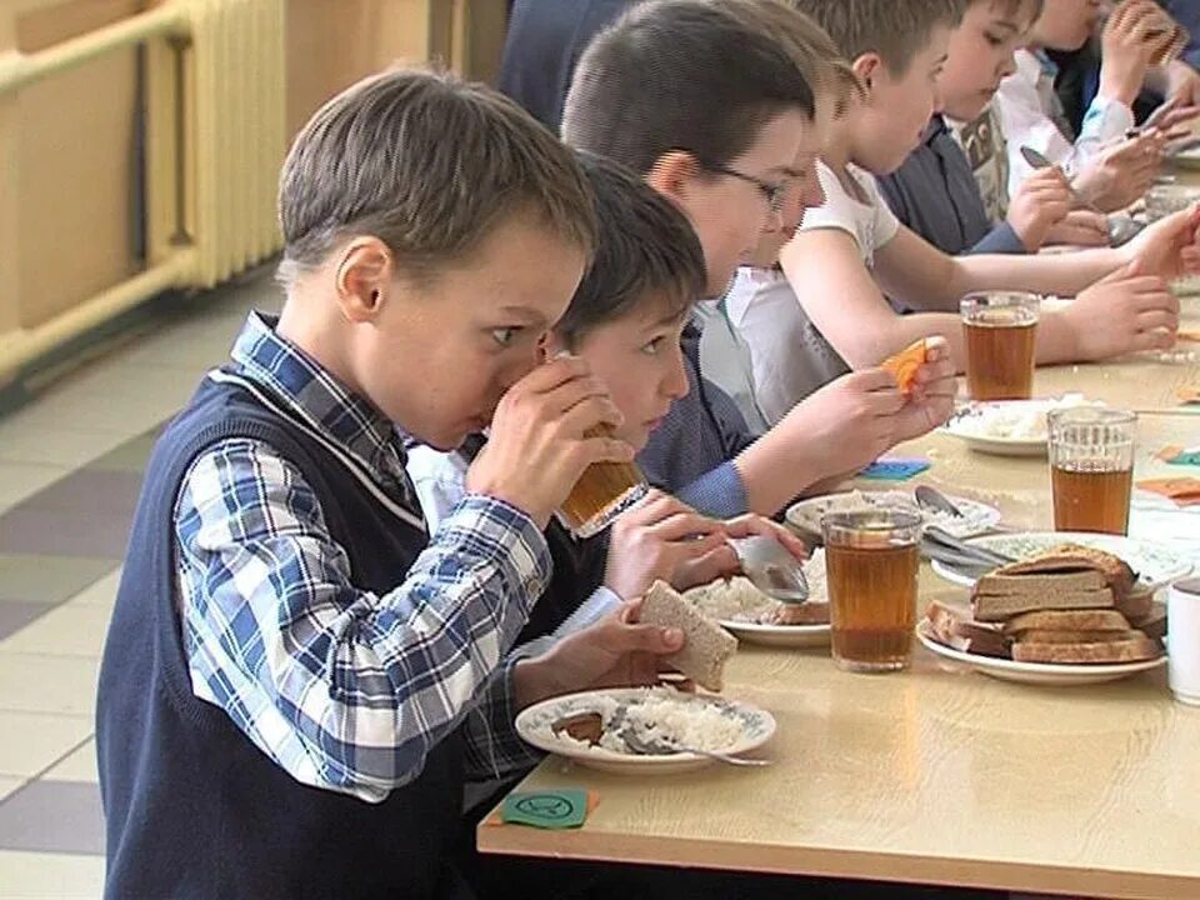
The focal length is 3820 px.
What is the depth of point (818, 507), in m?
2.766
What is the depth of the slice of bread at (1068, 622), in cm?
240.2
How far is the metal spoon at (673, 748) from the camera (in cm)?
226.5
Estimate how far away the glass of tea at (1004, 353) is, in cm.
318.1
